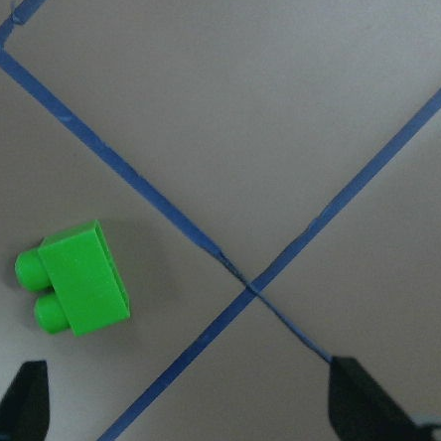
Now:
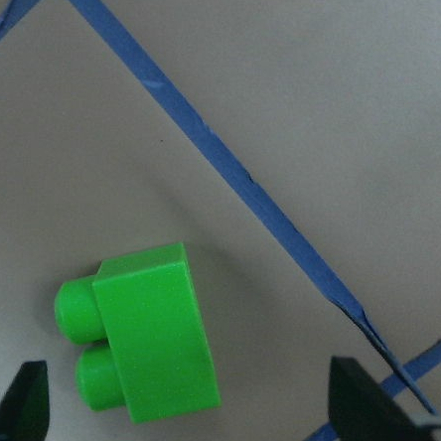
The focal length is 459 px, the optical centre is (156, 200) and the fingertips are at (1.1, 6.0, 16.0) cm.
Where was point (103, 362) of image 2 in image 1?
[52, 301]
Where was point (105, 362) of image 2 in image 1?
[53, 301]
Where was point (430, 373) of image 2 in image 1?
[270, 285]
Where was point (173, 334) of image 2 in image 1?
[95, 277]
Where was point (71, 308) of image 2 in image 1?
[26, 270]
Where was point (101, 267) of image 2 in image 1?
[44, 241]
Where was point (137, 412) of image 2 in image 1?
[78, 330]
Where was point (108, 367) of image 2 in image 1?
[56, 305]
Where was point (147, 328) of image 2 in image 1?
[77, 275]
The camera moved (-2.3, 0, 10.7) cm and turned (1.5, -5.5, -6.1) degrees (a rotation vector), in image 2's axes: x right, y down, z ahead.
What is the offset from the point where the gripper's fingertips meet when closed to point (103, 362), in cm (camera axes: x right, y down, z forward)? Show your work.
In image 1: (52, 301)
Lens distortion: small
With the camera's turn undone = (52, 301) rotated by (-1.5, 5.5, 6.1) degrees = (86, 303)
Disparity in y = 303 - 362 = -59 px
Pixels from centre = 303 - 200 = 103 px
Depth = (focal length · move down - pixels from centre · move ahead) / disparity = (459 · 0 - 103 · 10.7) / (-59) = (0 - 1102.1) / (-59) = -1102.1 / (-59) = 18.7 cm
Right of the camera = (x - centre x) · depth / focal length = (103 - 156) · 18.7 / 459 = -2.2 cm
Down from the camera = (y - centre y) · depth / focal length = (362 - 200) · 18.7 / 459 = 6.6 cm
From the fingertips = (right, down, depth) - fingertips = (-2.2, 6.6, 18.7) - (1.1, 6.0, 16.0) = (-3.3, 0.6, 2.7) cm
Between the fingers? no
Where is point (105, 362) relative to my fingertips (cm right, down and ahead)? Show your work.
In image 1: (53, 301)
Lens distortion: small
With the camera's turn undone = (53, 301) rotated by (-1.5, 5.5, 6.1) degrees = (87, 303)
Disparity in y = 303 - 362 = -59 px
Pixels from centre = 303 - 200 = 103 px
Depth = (focal length · move down - pixels from centre · move ahead) / disparity = (459 · 0 - 103 · 10.7) / (-59) = (0 - 1102.1) / (-59) = -1102.1 / (-59) = 18.7 cm
Right of the camera = (x - centre x) · depth / focal length = (105 - 156) · 18.7 / 459 = -2.1 cm
Down from the camera = (y - centre y) · depth / focal length = (362 - 200) · 18.7 / 459 = 6.6 cm
From the fingertips = (right, down, depth) - fingertips = (-2.1, 6.6, 18.7) - (1.1, 6.0, 16.0) = (-3.2, 0.6, 2.7) cm
Between the fingers? no
